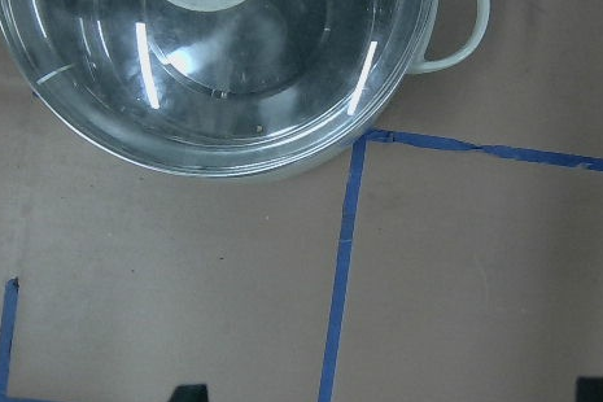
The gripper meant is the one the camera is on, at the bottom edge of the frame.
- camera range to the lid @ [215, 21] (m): 0.416
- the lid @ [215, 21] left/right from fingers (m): left by 0.101
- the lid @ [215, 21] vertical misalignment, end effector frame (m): up by 0.135
